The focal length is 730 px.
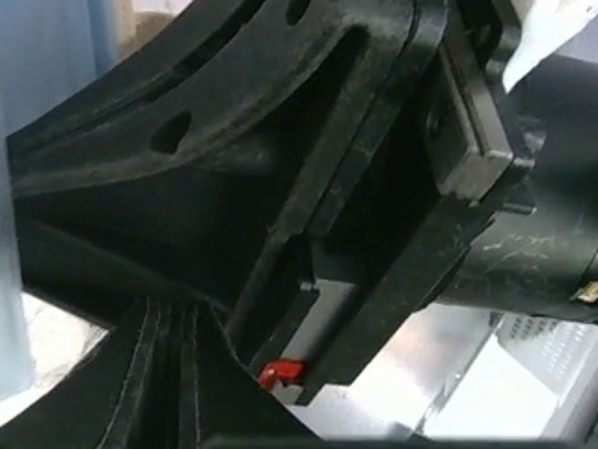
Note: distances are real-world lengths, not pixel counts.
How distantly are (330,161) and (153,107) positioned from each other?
0.04 meters

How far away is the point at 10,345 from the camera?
170 mm

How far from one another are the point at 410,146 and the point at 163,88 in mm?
50

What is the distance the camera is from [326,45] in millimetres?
103

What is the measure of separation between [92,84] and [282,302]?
61 mm

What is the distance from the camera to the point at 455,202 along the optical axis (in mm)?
111

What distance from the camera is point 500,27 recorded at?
0.11 metres

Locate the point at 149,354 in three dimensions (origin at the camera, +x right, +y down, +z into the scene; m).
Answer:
(-0.023, 0.020, 0.110)

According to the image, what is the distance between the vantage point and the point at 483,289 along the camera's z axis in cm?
14.8

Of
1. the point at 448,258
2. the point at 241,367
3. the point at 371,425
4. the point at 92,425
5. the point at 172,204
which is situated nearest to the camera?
the point at 92,425

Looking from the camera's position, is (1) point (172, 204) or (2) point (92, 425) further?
(1) point (172, 204)

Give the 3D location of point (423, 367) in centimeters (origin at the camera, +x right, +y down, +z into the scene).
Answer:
(12.2, 14.3, 74.7)

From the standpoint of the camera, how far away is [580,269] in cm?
14.7

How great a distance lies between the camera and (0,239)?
15.2 centimetres

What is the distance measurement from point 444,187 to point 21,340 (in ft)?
0.39

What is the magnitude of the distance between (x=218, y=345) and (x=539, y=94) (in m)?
0.08

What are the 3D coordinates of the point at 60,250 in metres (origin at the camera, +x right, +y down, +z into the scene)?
(-0.053, 0.006, 0.156)

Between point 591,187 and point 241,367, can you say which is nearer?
point 241,367

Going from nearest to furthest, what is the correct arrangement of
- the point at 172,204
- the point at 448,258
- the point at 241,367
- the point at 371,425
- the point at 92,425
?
the point at 92,425 < the point at 241,367 < the point at 448,258 < the point at 172,204 < the point at 371,425

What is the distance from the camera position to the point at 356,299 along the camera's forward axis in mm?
136

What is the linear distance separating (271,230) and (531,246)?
0.05 m

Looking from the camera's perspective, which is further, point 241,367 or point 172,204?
point 172,204

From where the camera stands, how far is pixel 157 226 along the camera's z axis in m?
0.15
